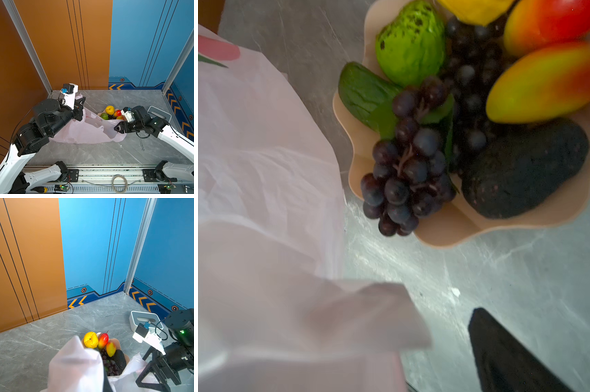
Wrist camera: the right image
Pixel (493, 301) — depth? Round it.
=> 25 cm
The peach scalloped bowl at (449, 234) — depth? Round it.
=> 21 cm
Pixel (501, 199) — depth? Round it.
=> 18 cm
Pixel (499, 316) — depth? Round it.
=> 25 cm
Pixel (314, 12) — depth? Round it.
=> 36 cm
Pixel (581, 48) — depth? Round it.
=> 16 cm
